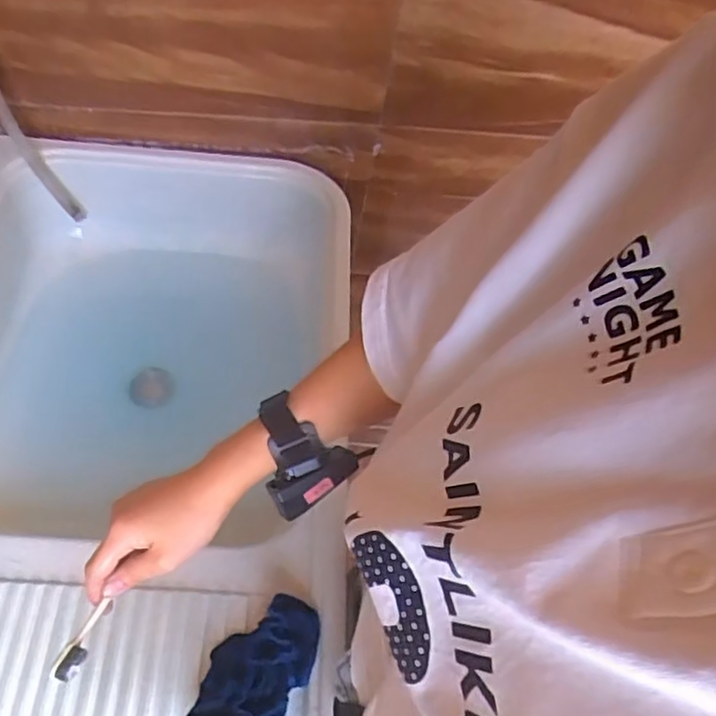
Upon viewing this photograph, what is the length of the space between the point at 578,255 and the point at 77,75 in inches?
32.95

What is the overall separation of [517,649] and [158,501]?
0.283 metres

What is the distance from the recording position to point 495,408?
28.8cm

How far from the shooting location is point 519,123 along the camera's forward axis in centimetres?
98.0

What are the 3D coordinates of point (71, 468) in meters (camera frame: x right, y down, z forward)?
(-0.431, 0.166, 0.904)

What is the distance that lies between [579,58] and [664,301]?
790 mm

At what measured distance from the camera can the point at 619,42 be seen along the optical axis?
89.1 cm

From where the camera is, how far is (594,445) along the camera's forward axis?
0.739 ft

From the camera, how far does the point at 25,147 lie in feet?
2.833

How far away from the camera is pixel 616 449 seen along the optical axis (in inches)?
8.64

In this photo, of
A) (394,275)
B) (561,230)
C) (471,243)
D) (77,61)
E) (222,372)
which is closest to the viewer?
(561,230)

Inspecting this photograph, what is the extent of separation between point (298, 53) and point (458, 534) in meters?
0.788

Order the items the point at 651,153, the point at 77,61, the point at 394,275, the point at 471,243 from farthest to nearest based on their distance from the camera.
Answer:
the point at 77,61 → the point at 394,275 → the point at 471,243 → the point at 651,153

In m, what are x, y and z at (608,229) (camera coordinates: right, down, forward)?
(0.093, -0.049, 0.257)

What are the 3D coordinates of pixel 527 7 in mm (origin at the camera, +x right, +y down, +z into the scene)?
(205, -435, 829)

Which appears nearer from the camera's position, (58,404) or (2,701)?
(2,701)

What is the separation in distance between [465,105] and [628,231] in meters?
0.770

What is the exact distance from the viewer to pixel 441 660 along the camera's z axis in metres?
0.270

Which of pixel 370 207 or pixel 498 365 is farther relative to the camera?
pixel 370 207

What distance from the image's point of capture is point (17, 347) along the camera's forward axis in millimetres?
851

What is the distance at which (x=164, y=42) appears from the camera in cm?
83.6

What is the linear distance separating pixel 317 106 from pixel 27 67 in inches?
16.22

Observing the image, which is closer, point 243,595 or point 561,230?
point 561,230
